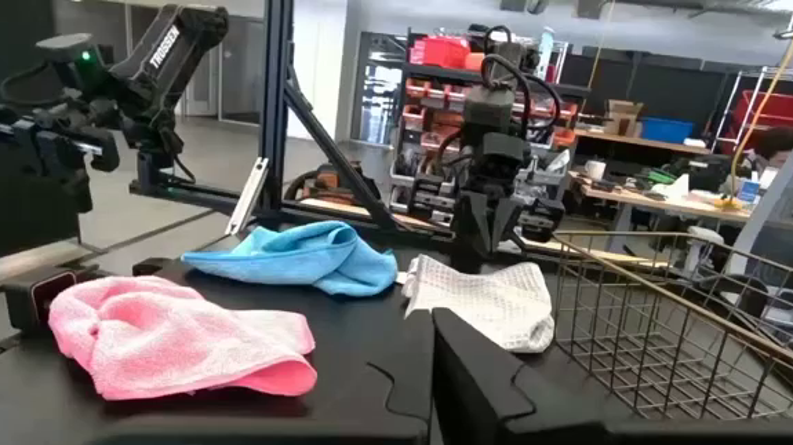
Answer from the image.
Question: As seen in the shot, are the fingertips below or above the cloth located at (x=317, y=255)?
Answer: Below

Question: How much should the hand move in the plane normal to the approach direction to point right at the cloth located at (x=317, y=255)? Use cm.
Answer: Left: 9 centimeters; down: 14 centimeters

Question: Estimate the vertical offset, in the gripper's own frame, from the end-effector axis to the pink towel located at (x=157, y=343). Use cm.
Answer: Down: 13 centimeters

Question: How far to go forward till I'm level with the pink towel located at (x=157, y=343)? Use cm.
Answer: 20 centimeters

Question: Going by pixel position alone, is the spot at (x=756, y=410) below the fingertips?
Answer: Yes

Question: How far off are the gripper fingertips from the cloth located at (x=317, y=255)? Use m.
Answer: 0.44 meters

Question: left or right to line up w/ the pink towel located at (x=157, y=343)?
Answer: Left

